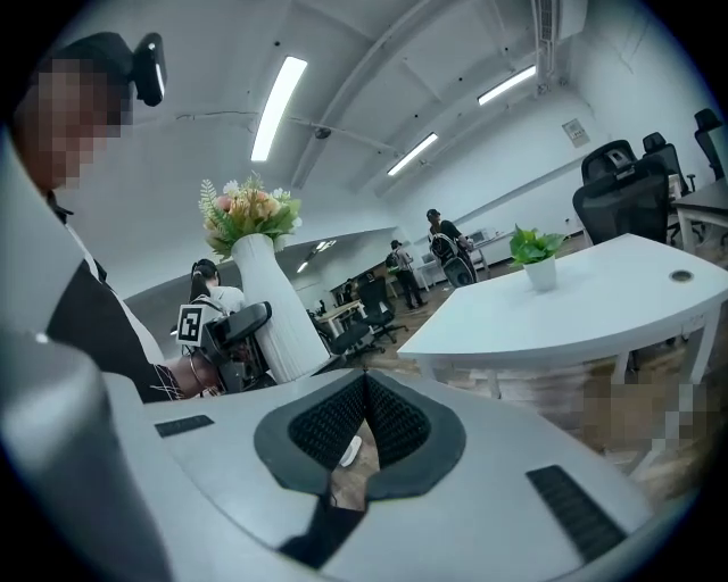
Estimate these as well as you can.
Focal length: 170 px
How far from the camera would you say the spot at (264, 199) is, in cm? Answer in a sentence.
The z-distance from the camera to the spot at (264, 199) is 24.7 cm.
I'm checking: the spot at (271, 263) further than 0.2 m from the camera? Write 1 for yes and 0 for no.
1
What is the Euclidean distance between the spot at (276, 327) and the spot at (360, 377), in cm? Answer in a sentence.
The straight-line distance between the spot at (276, 327) and the spot at (360, 377) is 16.4 cm.
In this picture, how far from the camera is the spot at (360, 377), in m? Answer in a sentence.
The distance from the camera to the spot at (360, 377) is 0.094 m.
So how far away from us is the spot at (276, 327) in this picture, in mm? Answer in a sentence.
The depth of the spot at (276, 327) is 212 mm.
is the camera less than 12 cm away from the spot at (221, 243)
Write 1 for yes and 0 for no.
0
